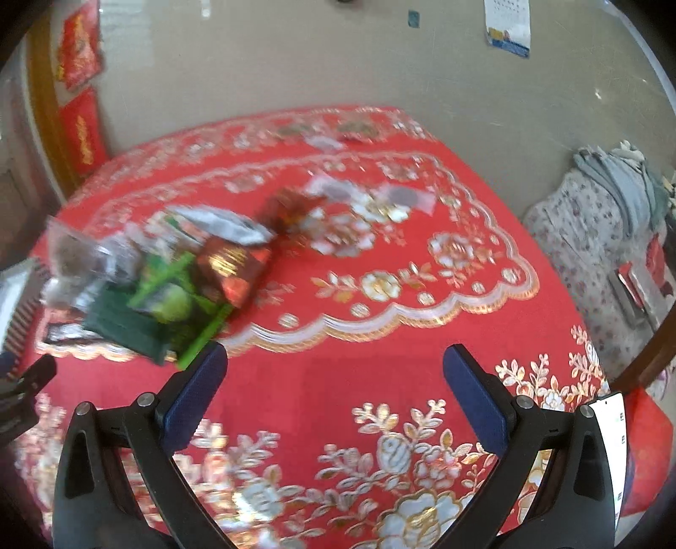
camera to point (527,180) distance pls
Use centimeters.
75.4 centimetres

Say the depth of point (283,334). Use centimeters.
17.3 centimetres

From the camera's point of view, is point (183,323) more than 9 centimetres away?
yes

